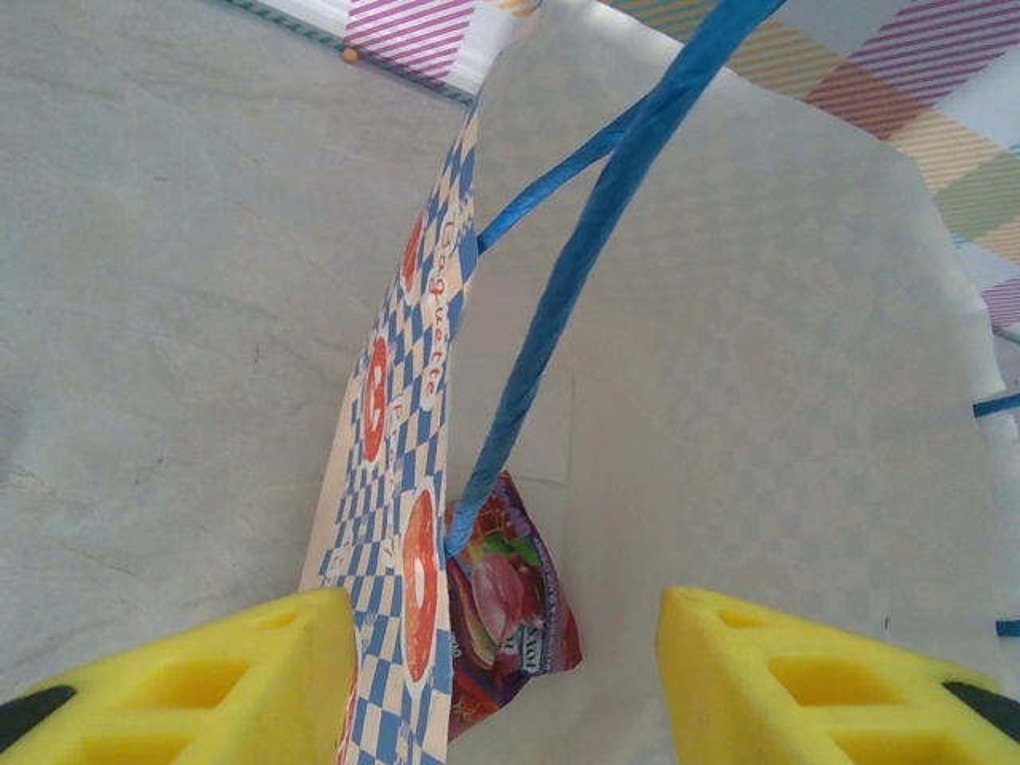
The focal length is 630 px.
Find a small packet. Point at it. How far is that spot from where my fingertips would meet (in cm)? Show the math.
Where the fingertips would meet: at (506, 621), depth ≈ 9.3 cm
Small packet: at (502, 614), depth ≈ 36.1 cm
Ahead = object depth - fingertip depth = 36.1 - 9.3 = 26.8 cm
Right of the fingertips ≈ 0.0 cm
Down from the fingertips ≈ 9.8 cm
Straight-line distance = sqrt(ahead^2 + right^2 + down^2) = sqrt(26.8^2 + 0.0^2 + 9.8^2) = 28.5 cm
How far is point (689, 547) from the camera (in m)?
0.345
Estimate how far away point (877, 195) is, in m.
0.234
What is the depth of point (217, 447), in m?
0.370
